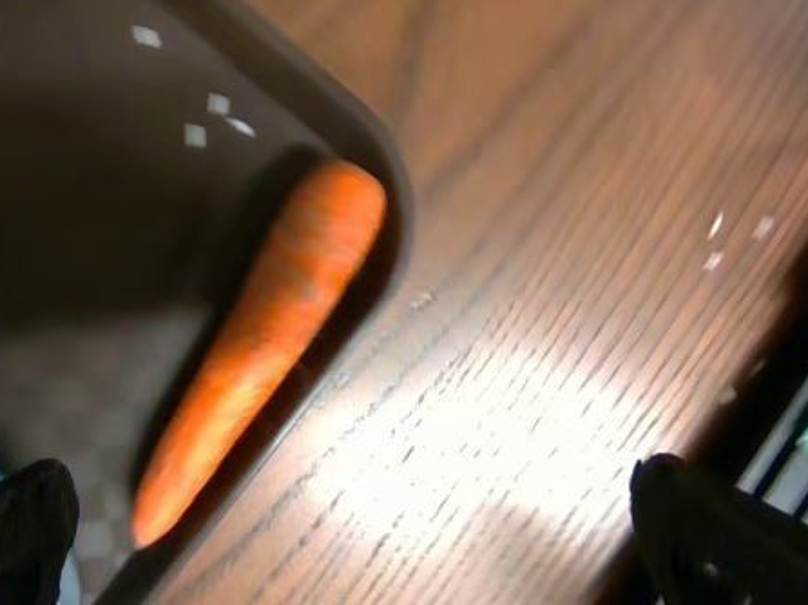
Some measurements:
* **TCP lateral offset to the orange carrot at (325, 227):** left by 0.009 metres
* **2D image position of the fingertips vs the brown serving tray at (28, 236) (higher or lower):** lower
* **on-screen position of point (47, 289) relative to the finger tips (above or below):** above
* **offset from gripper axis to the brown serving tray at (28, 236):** left by 0.105 metres, then up by 0.002 metres
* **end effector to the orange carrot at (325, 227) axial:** 0.095 metres
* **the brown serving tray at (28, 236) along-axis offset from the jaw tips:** 0.104 metres
